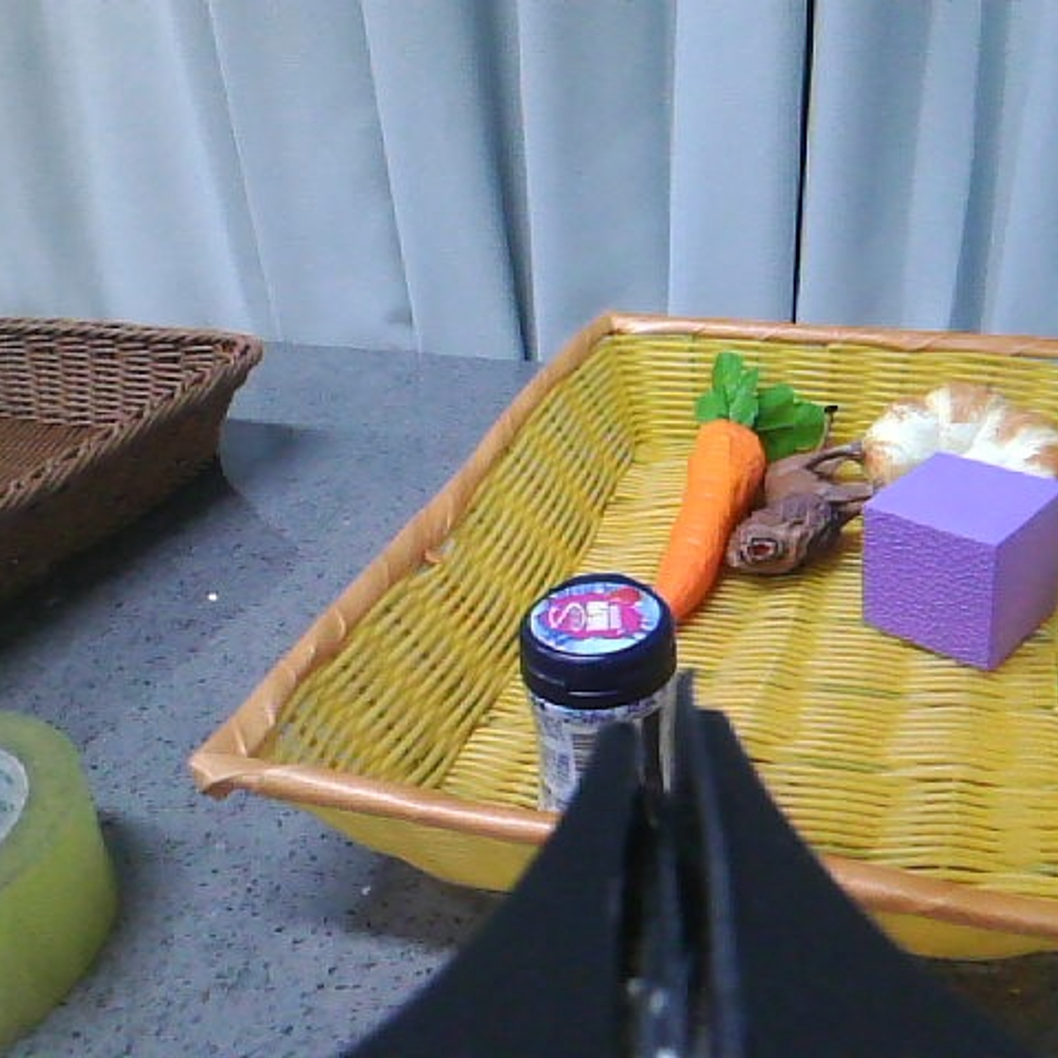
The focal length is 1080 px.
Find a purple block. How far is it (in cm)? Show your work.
Position in the image: (964, 534)
Endpoints: (937, 650), (983, 464)
Span in pixels = sqrt((983 - 937)^2 + (650 - 464)^2) = 192 px
Actual span: about 8.0 cm
Distance = focal length * actual span / span in pixels = 1080 * 8.0 / 192 = 45.0 cm
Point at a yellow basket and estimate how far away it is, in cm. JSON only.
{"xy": [1028, 805], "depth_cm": 36.6}
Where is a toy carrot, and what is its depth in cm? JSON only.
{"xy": [752, 424], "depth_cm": 55.9}
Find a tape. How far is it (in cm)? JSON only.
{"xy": [31, 898], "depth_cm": 30.6}
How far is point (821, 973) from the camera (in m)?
0.069
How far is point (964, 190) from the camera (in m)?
0.671
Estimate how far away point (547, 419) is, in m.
0.538
